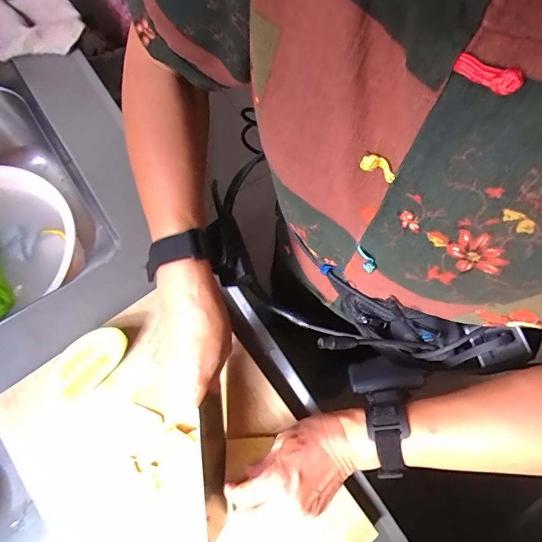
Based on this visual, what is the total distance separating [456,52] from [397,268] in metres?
0.13

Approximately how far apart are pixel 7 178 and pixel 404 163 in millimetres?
718

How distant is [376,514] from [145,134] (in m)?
0.47

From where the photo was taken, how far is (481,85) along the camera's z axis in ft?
0.48

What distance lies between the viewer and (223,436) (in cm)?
41.9

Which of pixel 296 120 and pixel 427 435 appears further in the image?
pixel 427 435

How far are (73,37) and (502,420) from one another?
2.522 feet

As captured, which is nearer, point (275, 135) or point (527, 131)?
point (527, 131)

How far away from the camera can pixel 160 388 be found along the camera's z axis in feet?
1.46

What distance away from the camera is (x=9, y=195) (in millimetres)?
678

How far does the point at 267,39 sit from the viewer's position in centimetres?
22.1

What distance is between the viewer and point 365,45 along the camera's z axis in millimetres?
177

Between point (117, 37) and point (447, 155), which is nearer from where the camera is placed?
point (447, 155)

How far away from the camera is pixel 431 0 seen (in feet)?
0.48

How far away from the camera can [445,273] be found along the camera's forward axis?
219 millimetres

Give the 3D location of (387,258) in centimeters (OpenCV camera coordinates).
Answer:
(8.0, -0.8, 25.2)

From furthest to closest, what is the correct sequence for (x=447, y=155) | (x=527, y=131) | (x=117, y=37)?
1. (x=117, y=37)
2. (x=447, y=155)
3. (x=527, y=131)

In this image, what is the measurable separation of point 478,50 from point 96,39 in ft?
3.22

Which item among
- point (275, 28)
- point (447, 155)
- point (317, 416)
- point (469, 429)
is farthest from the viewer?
point (317, 416)

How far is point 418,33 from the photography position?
15.5 cm

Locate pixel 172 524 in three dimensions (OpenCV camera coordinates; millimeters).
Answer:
(-106, 275, 394)

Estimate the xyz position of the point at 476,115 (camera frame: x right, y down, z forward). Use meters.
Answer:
(0.089, -0.067, 0.161)

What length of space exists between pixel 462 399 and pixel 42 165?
0.85 m
